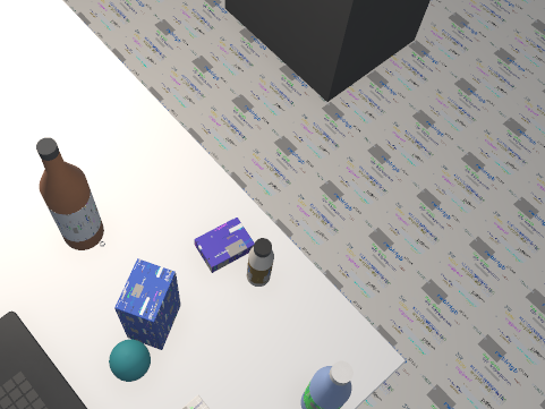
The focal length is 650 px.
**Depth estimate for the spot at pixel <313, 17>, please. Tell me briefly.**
It's roughly 2.257 m from the lens.

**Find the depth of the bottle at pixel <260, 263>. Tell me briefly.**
Its depth is about 1.088 m.

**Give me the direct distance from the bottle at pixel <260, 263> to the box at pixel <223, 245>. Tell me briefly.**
Looks like 0.117 m.

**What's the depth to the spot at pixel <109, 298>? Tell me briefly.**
I'd estimate 1.147 m.

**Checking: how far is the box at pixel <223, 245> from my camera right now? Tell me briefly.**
Its depth is about 1.180 m.

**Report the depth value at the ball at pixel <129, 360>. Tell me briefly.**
Estimated at 1.034 m.

